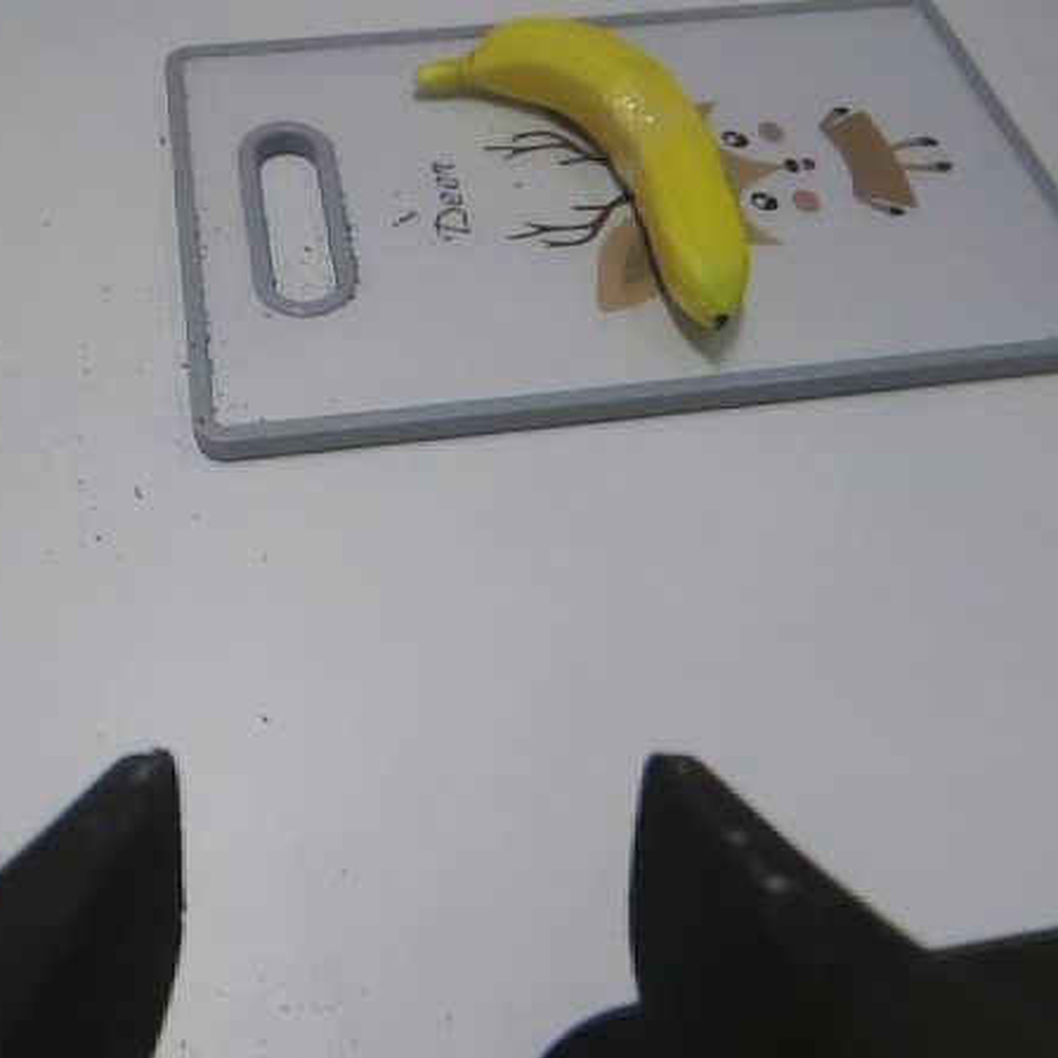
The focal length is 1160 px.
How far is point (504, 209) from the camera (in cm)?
47.3
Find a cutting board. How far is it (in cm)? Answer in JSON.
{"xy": [409, 270], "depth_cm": 45.6}
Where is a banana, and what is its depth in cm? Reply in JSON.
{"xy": [577, 69], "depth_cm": 47.3}
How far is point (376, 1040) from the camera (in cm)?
30.9
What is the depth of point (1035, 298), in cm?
44.1
